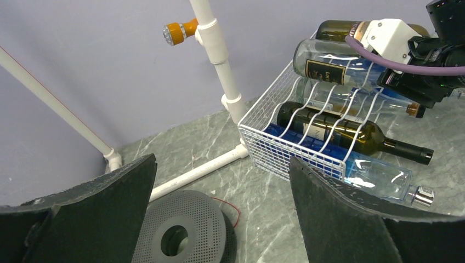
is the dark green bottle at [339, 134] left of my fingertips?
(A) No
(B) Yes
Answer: (A) No
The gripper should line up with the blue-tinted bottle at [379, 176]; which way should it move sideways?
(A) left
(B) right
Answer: (B) right
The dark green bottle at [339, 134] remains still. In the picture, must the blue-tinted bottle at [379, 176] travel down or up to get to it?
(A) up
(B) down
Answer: (A) up
